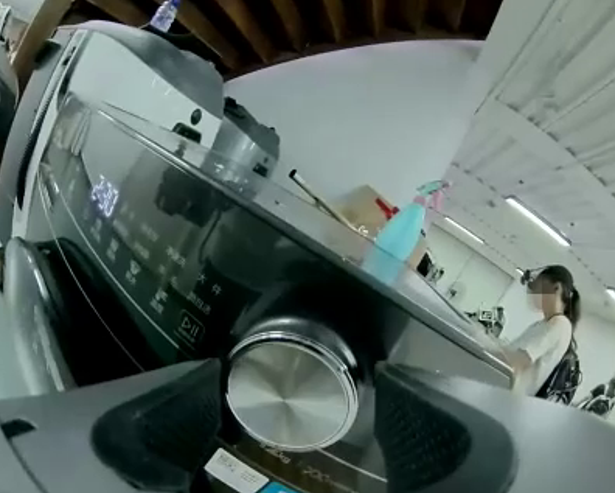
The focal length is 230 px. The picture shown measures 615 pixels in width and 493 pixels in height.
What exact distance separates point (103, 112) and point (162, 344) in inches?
7.86

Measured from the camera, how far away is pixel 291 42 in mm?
1369

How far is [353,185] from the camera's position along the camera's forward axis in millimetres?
1591

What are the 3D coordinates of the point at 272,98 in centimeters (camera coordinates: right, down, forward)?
(-25.6, -111.1, 159.6)

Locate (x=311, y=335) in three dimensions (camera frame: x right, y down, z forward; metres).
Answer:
(0.002, 0.036, 0.091)

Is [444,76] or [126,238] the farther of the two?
[444,76]

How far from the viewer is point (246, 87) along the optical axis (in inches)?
64.09

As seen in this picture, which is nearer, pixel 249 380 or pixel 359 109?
pixel 249 380

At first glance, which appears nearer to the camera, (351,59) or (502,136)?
(351,59)

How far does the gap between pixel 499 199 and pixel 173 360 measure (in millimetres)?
4772

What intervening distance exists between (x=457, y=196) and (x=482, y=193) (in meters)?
0.821

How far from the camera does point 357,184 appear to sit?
1586mm

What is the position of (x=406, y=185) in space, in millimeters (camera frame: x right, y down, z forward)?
(707, -436, 1597)

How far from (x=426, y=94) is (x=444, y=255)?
5.773 metres

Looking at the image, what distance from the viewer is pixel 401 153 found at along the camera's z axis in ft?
5.011

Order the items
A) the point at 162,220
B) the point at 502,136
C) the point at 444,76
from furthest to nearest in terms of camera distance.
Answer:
the point at 502,136
the point at 444,76
the point at 162,220

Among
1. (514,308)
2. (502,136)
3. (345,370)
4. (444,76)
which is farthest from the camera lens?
(514,308)

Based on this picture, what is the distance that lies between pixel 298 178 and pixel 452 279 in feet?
22.636

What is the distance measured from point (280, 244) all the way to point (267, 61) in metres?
2.012

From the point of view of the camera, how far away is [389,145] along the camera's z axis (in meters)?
1.514

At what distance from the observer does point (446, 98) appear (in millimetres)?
1394

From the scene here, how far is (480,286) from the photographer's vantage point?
5.975 meters

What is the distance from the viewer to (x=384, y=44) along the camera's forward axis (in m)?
1.336
